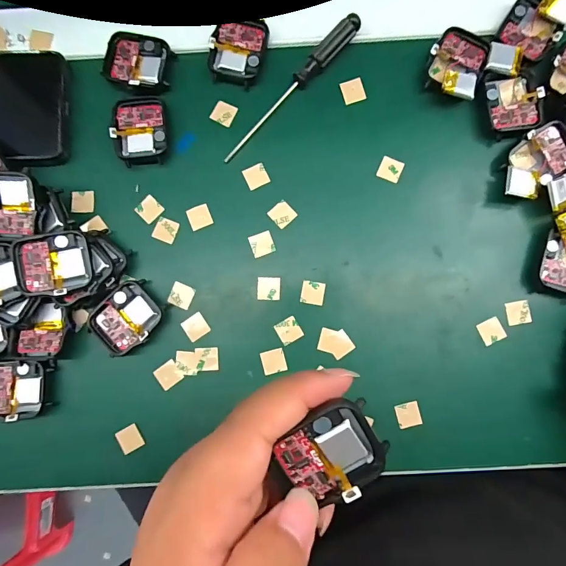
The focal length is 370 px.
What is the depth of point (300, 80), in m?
0.253
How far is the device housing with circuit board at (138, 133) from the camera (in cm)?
25.8
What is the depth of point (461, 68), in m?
0.243
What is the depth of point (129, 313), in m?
0.241
